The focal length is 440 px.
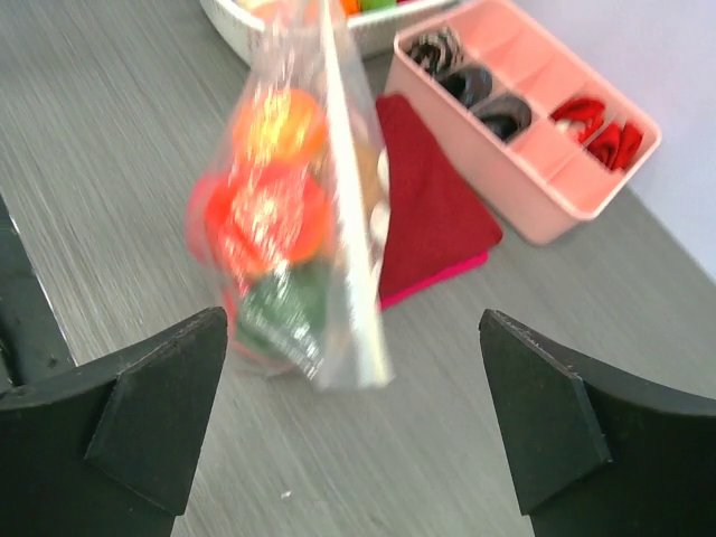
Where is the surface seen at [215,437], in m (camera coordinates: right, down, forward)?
(-0.119, 0.141, 0.361)

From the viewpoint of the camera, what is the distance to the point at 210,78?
0.52m

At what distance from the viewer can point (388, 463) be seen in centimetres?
38.4

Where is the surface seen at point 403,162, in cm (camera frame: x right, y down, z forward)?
(4.9, -11.9, 49.4)

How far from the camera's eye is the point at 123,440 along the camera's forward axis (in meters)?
0.09

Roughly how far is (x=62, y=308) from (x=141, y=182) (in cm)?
14.3

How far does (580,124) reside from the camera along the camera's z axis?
1.826ft

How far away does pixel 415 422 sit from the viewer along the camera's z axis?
15.97 inches

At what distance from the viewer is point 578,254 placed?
54.5 cm

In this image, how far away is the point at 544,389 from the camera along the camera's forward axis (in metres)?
0.10

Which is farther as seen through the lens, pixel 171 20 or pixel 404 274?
pixel 171 20

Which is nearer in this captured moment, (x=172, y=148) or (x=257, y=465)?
(x=257, y=465)

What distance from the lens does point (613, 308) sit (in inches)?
20.56

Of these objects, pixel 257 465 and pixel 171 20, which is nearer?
pixel 257 465

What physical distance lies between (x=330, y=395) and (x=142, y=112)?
365 mm

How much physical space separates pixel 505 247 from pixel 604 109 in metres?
0.24

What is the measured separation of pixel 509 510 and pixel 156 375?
15.61 inches
